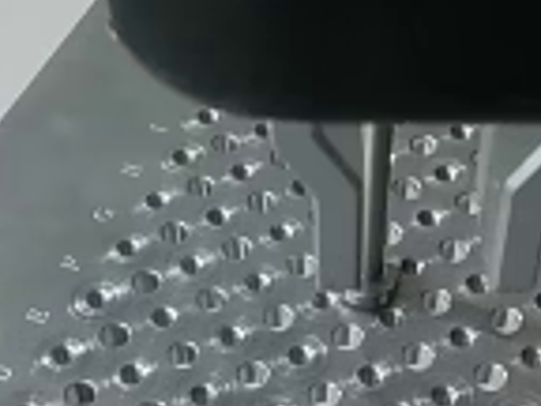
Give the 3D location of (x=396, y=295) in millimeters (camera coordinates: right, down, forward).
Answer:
(36, 26, 321)

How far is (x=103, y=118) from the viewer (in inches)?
14.75

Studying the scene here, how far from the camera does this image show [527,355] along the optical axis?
0.309 metres

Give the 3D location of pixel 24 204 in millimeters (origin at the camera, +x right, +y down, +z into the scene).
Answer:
(-74, 1, 349)

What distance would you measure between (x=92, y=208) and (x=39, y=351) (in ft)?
0.174

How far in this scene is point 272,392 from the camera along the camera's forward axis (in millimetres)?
300

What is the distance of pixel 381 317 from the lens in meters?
0.318

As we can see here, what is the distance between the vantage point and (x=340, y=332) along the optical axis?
1.032ft

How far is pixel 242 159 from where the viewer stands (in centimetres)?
36.0

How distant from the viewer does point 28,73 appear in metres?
1.441

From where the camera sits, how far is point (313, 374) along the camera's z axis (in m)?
0.304

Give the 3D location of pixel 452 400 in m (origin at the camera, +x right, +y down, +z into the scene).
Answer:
(0.048, 0.052, 0.300)

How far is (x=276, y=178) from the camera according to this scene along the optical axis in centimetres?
35.5
